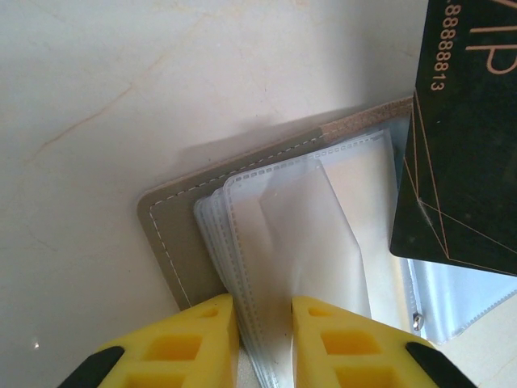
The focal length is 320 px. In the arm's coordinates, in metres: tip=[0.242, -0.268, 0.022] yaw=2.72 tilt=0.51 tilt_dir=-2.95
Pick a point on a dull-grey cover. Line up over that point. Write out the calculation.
Dull-grey cover: pixel (174, 242)
Going straight down, the gripper lands at: (264, 311)
Error right in the picture ≈ -0.023 m
Error up in the picture ≈ 0.022 m
Picture right, in the arm's axes = (cos(yaw), sin(yaw)) = (cos(2.72), sin(2.72)) = (-0.912, 0.409)
Picture up, in the arm's axes = (-sin(yaw), cos(yaw)) = (-0.409, -0.912)
Move = error right · picture right + error up · picture up = -0.023 · (-0.912, 0.409) + 0.022 · (-0.409, -0.912) = (0.012, -0.029) m
Target = tip + move = (0.242, -0.268) + (0.012, -0.029) = (0.254, -0.297) m
Length of the move = √(0.012² + (-0.029)²) = 0.031 m
Already lined up (within 0.02 m)? 0.031 ≥ 0.02, so no
